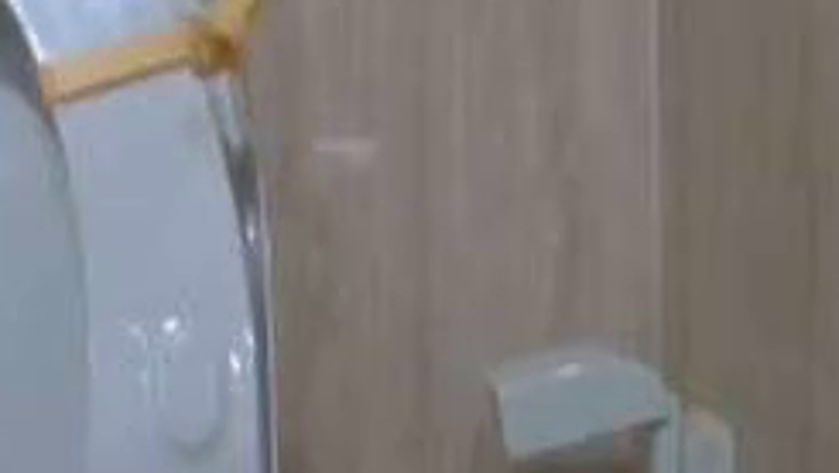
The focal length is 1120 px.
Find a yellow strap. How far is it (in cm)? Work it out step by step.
Position in the image: (207, 42)
Opposite edges: (63, 105), (258, 13)
Span in the image = sqrt((258 - 63)**2 + (105 - 13)**2) = 216 px
True span ~ 10.7 cm
Depth = focal length * true span / span in the image = 1120 * 10.7 / 216 = 55.5 cm
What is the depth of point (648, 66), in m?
0.867
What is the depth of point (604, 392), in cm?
76.1
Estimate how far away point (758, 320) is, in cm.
68.2
